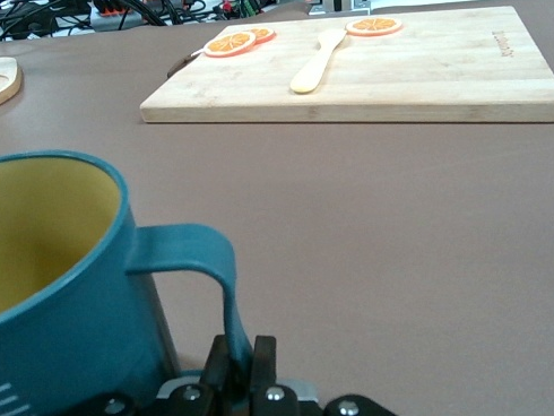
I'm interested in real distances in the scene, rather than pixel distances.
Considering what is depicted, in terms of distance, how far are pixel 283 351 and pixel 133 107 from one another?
1.045 ft

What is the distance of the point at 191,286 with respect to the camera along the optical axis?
22.3cm

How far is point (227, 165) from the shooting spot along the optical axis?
1.033 feet

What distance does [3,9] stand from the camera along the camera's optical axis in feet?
2.796

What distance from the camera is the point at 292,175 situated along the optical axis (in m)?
0.295

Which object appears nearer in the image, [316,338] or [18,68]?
[316,338]

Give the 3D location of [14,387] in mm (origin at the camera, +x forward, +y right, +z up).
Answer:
(94, -58, -39)

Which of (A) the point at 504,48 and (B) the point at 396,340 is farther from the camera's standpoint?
(A) the point at 504,48

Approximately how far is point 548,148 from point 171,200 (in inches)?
9.72

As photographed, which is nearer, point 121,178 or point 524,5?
point 121,178

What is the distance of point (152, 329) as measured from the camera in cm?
13.0

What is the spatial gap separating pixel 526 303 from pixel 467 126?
165 millimetres

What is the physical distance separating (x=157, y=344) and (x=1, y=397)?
1.88 inches

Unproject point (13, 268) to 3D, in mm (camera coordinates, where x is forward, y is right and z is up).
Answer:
(155, -95, -22)

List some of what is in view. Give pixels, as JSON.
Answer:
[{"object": "looped side handle", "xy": [202, 276]}]

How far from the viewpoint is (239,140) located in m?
0.342

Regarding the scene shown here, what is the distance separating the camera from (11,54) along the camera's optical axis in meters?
0.667

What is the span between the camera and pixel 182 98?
0.381 m
